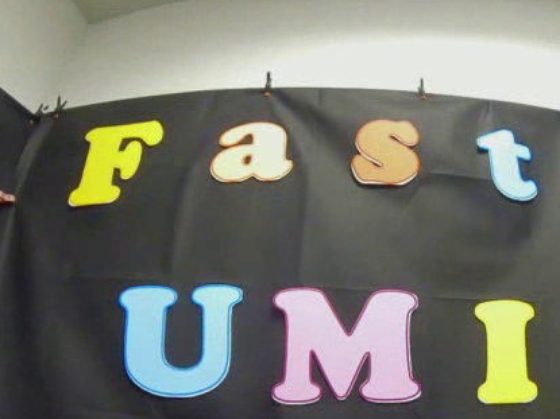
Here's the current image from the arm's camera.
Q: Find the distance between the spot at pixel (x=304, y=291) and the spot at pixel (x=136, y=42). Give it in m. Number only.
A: 1.465
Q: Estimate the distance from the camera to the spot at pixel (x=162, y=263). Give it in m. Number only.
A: 1.101
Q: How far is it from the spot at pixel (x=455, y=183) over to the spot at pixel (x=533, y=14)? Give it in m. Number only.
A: 1.215
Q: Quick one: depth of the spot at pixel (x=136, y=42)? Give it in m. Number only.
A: 1.729
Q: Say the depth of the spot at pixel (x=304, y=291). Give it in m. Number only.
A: 1.034
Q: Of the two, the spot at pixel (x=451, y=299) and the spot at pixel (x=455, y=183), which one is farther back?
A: spot at pixel (x=455, y=183)
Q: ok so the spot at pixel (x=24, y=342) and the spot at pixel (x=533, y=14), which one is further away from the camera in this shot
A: spot at pixel (x=533, y=14)
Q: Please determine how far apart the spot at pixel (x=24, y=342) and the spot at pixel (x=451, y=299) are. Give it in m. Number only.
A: 1.139
